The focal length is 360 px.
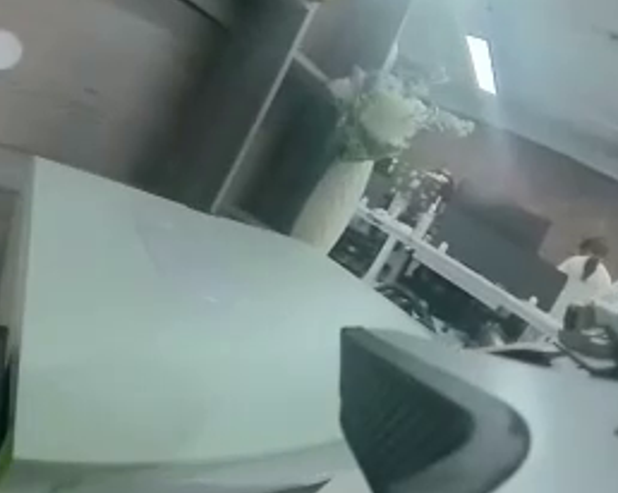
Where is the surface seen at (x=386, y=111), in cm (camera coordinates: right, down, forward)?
(11.6, -18.3, 50.2)

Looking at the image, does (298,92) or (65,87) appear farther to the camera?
(298,92)

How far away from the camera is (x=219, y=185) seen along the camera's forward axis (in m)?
0.477

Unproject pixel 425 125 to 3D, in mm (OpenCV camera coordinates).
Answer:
(164, -157, 494)

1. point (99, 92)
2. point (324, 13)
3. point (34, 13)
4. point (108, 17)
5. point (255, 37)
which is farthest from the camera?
point (324, 13)

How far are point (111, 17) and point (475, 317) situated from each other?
8.761 feet

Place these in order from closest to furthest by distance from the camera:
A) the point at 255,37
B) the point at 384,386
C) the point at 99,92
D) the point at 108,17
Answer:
the point at 384,386 < the point at 108,17 < the point at 99,92 < the point at 255,37

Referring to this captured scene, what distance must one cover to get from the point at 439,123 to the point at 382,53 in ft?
0.848

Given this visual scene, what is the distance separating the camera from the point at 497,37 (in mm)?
3377

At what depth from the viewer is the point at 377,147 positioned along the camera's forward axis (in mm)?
537

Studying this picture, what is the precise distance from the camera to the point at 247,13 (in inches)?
18.24

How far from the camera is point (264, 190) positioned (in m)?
0.732

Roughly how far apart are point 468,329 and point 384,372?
273.1 centimetres

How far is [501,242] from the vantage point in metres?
2.350

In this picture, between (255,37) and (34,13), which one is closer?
(34,13)

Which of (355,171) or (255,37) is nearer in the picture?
(255,37)

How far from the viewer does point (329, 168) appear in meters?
0.584

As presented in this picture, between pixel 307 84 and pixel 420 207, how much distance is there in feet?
7.152

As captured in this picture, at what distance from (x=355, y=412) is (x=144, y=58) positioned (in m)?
0.479

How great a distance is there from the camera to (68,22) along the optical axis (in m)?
0.296

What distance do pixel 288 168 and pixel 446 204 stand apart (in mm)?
2038

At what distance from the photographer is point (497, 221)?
2.369 meters

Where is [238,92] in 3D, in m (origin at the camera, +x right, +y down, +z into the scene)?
(-0.090, -0.214, 0.470)
